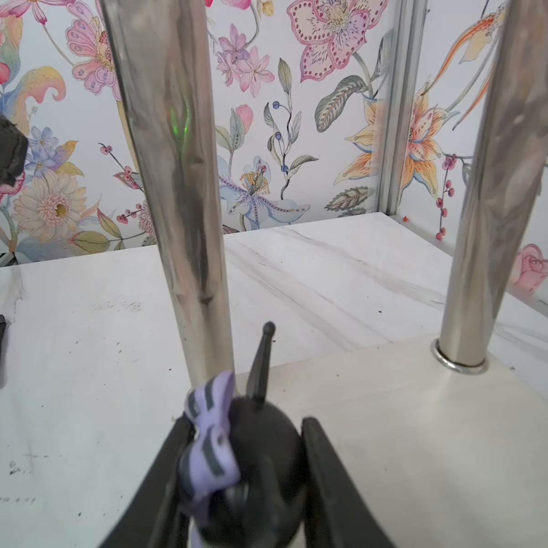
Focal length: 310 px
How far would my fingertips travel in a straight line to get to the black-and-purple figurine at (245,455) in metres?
0.023
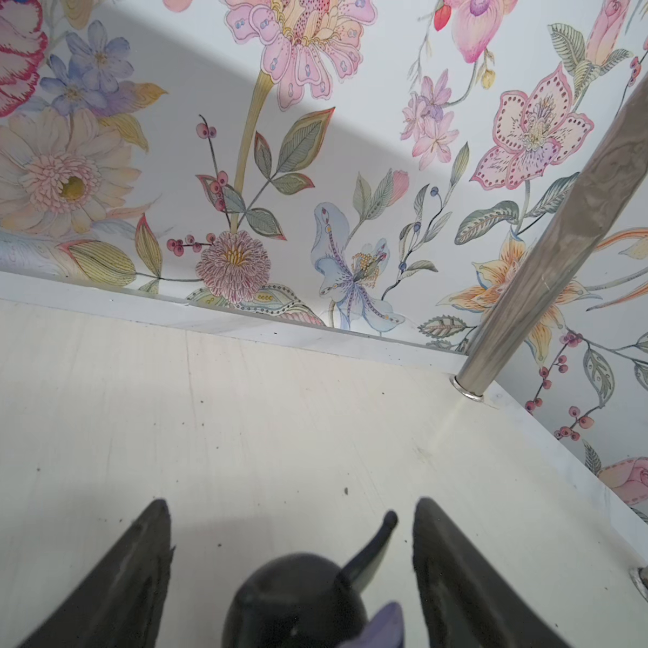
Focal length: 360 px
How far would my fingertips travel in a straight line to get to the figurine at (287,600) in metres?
0.017
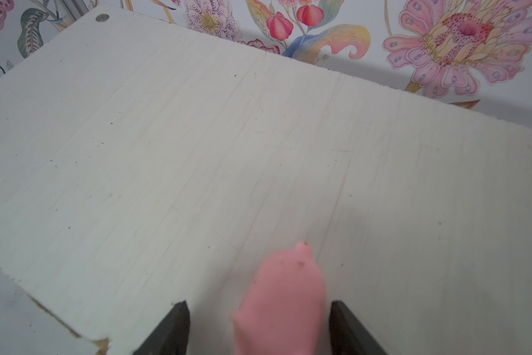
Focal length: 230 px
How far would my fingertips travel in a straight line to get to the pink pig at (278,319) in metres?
0.017
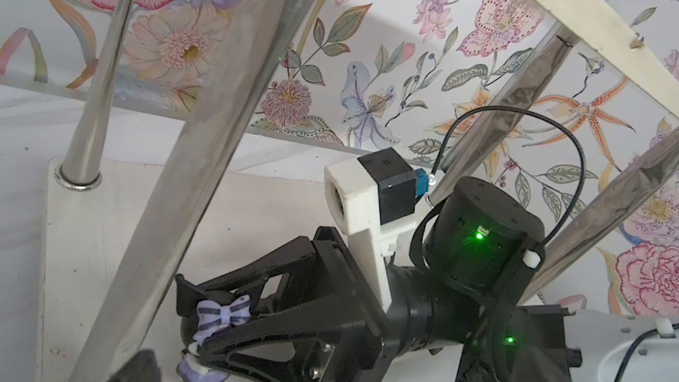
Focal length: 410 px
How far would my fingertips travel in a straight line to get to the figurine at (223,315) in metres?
0.151
